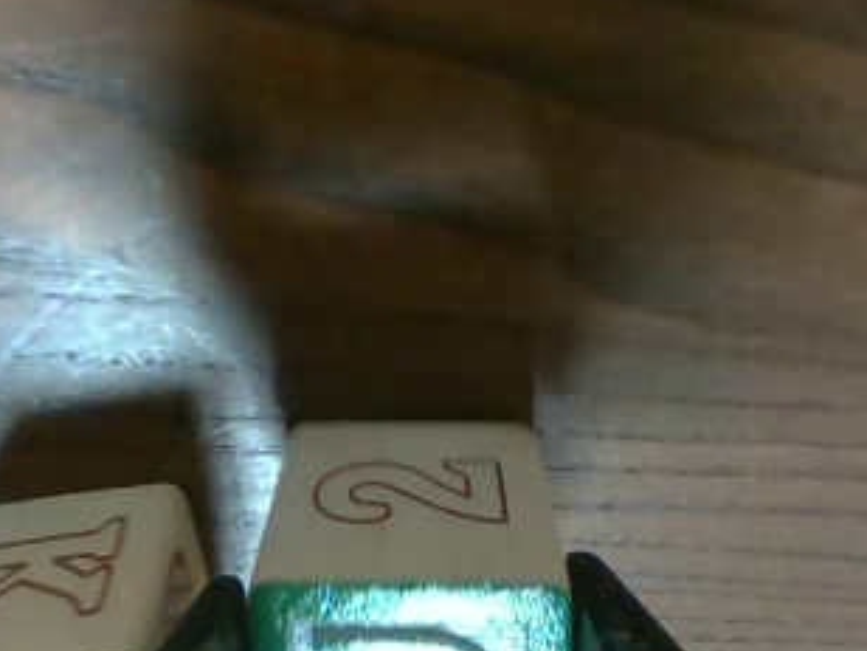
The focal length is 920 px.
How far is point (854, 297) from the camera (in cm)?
10.9
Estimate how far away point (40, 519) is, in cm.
10.9
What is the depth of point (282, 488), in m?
0.098
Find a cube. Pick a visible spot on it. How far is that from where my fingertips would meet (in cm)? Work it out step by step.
Where the fingertips would meet: pixel (382, 647), depth ≈ 9.5 cm
Cube: pixel (409, 587), depth ≈ 8.2 cm
Forward = object depth − fingertip depth = 8.2 − 9.5 = -1.3 cm
Right of the fingertips ≈ 0.2 cm
Down from the fingertips ≈ -1.0 cm
Straight-line distance = √(forward² + right² + down²) = √((-1.3)² + 0.2² + (-1.0)²) = 1.7 cm
